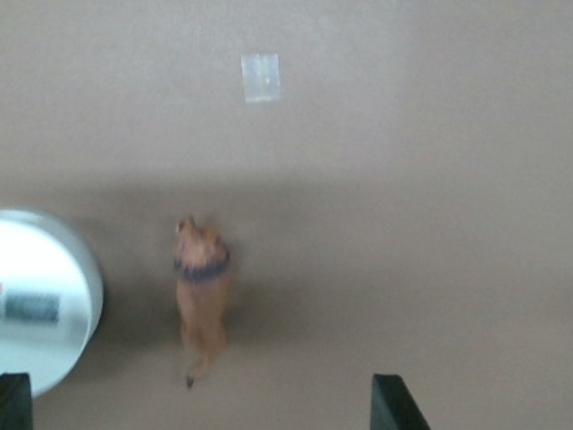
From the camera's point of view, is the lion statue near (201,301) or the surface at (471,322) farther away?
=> The surface at (471,322)
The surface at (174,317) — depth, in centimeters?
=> Approx. 39.8 centimeters
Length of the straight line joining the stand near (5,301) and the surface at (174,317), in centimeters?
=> Approx. 11.0 centimeters
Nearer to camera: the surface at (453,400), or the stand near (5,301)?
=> The stand near (5,301)
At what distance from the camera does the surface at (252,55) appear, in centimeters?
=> Approx. 37.0 centimeters
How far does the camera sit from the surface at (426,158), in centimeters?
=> Approx. 39.7 centimeters
